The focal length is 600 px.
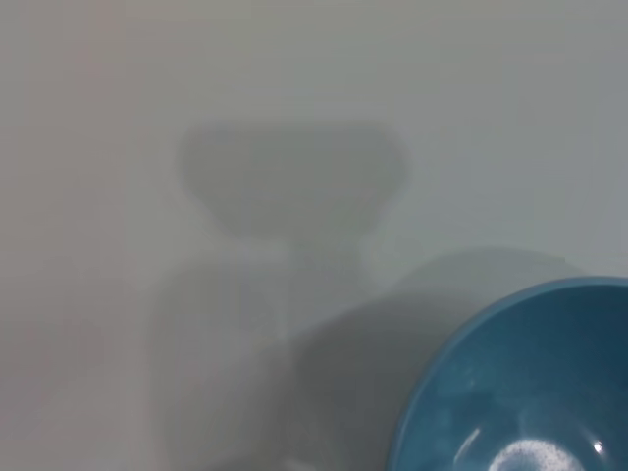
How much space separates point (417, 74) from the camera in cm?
28.7

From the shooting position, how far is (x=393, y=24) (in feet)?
0.974

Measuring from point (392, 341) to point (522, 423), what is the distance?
57mm

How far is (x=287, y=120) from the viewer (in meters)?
0.278

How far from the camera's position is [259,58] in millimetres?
289

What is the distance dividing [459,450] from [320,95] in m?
0.166

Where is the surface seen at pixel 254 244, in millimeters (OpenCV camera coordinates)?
(-23, 3, 258)

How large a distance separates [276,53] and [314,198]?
78mm

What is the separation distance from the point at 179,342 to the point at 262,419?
0.046 m

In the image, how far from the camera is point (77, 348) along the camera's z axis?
24.1 cm

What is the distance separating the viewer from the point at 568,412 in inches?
9.15

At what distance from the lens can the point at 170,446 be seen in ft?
0.762

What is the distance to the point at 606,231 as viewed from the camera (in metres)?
0.267

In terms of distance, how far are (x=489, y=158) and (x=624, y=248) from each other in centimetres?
7.0

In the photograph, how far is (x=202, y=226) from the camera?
0.259 m

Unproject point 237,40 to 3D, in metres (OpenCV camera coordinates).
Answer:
(-0.034, -0.096, 0.292)

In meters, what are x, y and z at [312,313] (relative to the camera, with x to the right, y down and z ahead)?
(0.002, 0.032, 0.250)

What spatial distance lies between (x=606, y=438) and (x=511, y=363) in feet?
0.163
